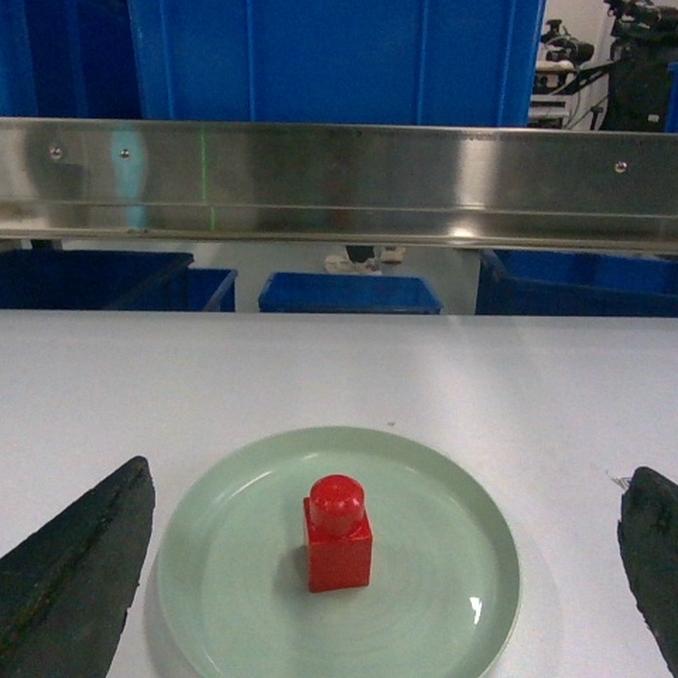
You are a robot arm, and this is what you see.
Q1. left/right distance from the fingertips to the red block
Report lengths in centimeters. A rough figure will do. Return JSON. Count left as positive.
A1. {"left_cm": 1}

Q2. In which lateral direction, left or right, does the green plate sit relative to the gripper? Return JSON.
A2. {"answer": "right"}

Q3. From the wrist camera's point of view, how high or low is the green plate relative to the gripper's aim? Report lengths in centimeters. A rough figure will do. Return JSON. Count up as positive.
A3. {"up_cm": -18}

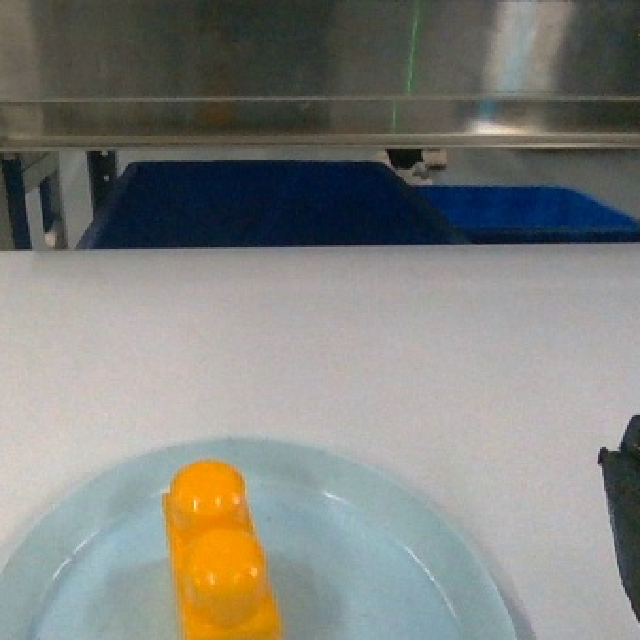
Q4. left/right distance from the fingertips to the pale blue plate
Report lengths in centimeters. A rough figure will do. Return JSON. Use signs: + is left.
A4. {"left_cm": -5}

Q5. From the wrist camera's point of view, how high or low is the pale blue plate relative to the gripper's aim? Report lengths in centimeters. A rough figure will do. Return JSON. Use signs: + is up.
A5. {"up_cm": -17}

